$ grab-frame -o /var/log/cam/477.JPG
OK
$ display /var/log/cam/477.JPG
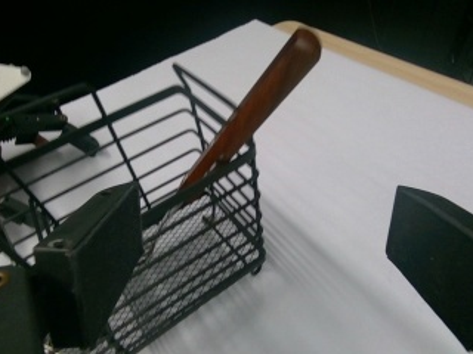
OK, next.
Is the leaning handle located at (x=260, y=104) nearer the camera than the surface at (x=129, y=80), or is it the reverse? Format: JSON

{"estimate": "leaning handle located at (x=260, y=104)"}

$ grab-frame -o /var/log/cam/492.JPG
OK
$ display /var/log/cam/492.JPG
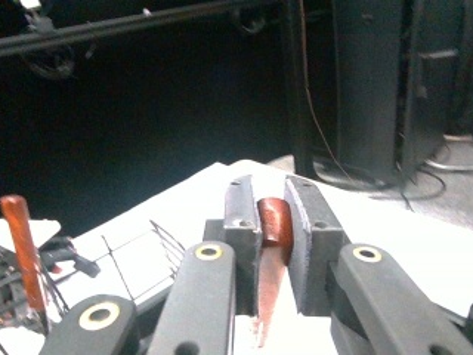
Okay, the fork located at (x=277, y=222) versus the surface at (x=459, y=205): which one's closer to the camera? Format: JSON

{"estimate": "fork located at (x=277, y=222)"}

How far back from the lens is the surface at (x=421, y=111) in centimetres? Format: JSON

{"estimate_cm": 158}

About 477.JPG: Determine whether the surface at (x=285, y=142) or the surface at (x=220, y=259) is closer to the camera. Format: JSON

{"estimate": "surface at (x=220, y=259)"}

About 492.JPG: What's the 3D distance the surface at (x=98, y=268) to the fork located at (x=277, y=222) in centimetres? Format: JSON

{"estimate_cm": 46}

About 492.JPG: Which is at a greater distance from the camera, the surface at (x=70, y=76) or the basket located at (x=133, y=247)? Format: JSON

{"estimate": "surface at (x=70, y=76)"}

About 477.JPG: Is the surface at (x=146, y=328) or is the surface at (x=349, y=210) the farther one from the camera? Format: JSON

{"estimate": "surface at (x=349, y=210)"}

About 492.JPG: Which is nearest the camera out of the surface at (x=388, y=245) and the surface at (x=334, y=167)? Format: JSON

{"estimate": "surface at (x=388, y=245)"}

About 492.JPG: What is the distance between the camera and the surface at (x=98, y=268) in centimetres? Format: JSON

{"estimate_cm": 48}

